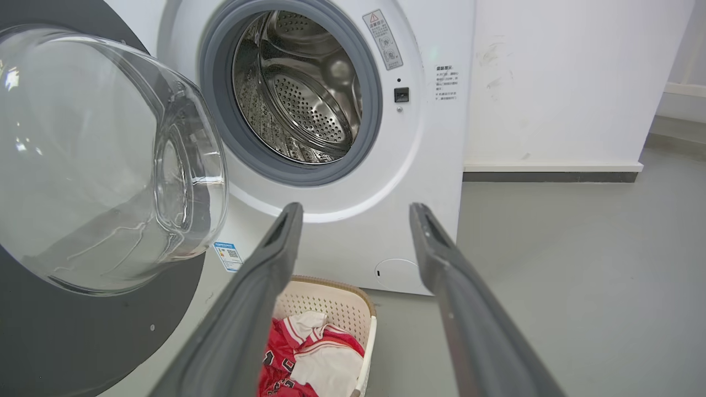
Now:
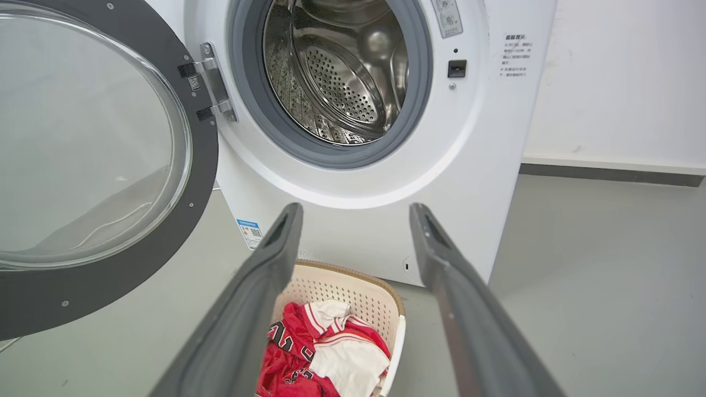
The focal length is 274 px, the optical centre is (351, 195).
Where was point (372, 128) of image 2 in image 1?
[340, 147]
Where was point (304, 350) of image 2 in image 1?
[285, 362]
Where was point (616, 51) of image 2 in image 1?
[549, 69]
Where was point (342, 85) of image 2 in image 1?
[310, 109]
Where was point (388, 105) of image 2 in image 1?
[354, 125]
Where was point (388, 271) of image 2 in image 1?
[359, 279]
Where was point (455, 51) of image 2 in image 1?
[399, 80]
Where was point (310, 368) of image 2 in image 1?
[291, 378]
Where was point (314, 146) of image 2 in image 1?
[285, 167]
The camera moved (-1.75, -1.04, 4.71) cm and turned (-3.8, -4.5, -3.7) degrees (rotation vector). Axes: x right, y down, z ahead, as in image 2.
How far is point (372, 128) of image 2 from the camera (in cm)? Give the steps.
Same point in image 1: (340, 147)
Lens distortion: small
Corrected for the turn = (340, 147) rotated by (3.8, 4.5, 3.7) degrees = (365, 128)
Parallax in x = 365 - 372 = -7 px, too small to triangulate
Depth by eye ≈ 84.0 cm
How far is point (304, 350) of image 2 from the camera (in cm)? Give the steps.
Same point in image 1: (285, 362)
Lens distortion: small
Corrected for the turn = (285, 362) rotated by (3.8, 4.5, 3.7) degrees = (300, 332)
Parallax in y = 332 - 350 = -18 px
Pixels from centre = 332 - 195 = 137 px
Depth = (focal length * move down - pixels from centre * move ahead) / parallax = (274 * (-1.04) - 137 * 4.71) / (-18) = (-284.96 - 645.27) / (-18) = -930.23 / (-18) = 51.7 cm
